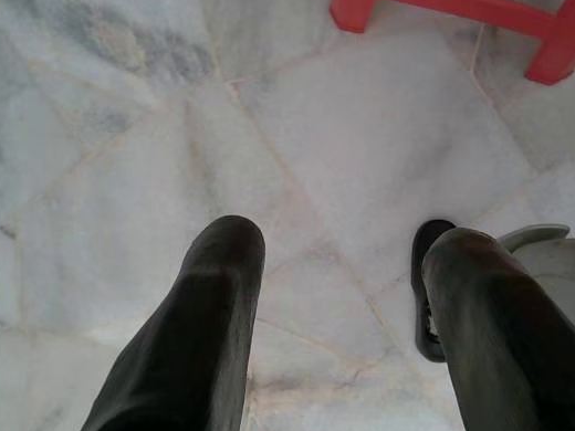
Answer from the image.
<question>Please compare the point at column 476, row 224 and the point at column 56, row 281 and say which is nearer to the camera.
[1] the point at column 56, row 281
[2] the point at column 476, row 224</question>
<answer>[2] the point at column 476, row 224</answer>
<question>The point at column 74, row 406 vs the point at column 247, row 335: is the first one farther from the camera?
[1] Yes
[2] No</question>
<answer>[1] Yes</answer>
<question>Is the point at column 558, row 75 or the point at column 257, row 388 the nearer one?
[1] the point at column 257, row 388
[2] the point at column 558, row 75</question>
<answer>[2] the point at column 558, row 75</answer>
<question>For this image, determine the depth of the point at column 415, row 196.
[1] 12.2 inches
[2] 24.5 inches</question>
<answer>[2] 24.5 inches</answer>
